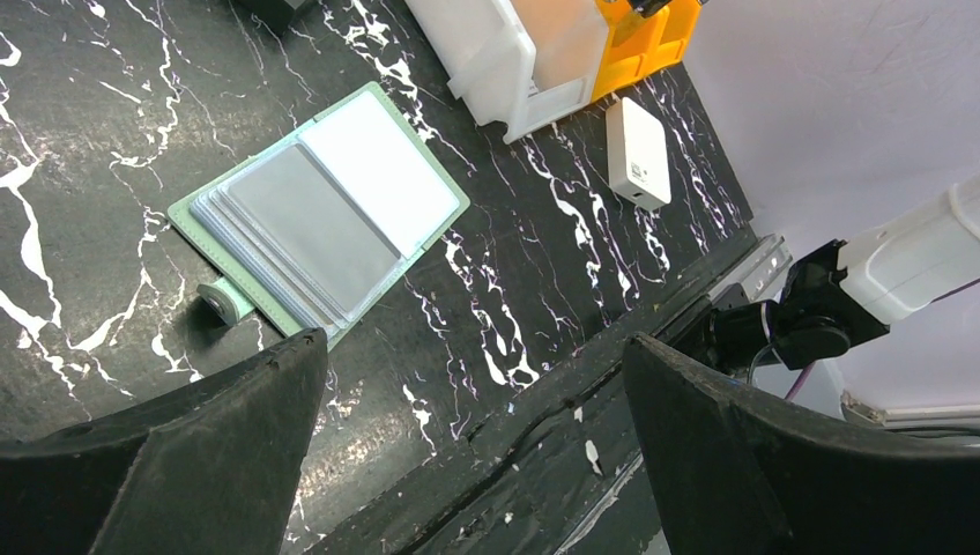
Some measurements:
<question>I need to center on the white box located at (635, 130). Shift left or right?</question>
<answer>Right.</answer>
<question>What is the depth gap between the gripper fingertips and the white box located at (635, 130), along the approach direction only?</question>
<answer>353 mm.</answer>
